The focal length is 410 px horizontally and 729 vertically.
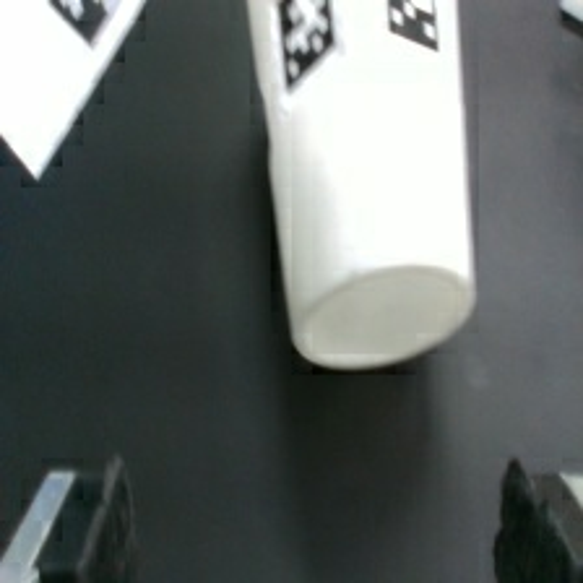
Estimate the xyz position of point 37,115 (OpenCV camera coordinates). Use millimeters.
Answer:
(-145, -54, 233)

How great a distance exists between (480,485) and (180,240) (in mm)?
141

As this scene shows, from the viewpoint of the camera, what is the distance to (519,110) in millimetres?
194

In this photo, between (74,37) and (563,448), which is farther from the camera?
(74,37)

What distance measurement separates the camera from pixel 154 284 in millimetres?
192

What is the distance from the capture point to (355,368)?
0.166 m

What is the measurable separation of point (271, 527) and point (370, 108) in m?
0.093

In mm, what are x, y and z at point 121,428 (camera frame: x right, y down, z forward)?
(-74, 34, 174)

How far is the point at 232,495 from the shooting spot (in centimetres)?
16.0

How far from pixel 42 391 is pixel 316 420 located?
0.122 metres

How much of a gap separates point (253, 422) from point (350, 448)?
3.9 centimetres

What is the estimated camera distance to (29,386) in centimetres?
18.5

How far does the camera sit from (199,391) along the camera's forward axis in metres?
0.174

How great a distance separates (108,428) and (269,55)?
11.0 cm

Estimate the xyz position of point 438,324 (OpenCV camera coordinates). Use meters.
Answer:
(0.049, 0.007, 0.142)

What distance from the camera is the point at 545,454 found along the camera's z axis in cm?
15.0

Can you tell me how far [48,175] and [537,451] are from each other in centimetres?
24.0

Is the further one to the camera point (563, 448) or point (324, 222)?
point (563, 448)

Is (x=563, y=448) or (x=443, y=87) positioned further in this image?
(x=563, y=448)

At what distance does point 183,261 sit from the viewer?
194 mm

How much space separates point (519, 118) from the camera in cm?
19.3

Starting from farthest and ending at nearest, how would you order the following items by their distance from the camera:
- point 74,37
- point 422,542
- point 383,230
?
1. point 74,37
2. point 422,542
3. point 383,230

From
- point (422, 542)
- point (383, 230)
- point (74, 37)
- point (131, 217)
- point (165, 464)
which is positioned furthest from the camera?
point (74, 37)
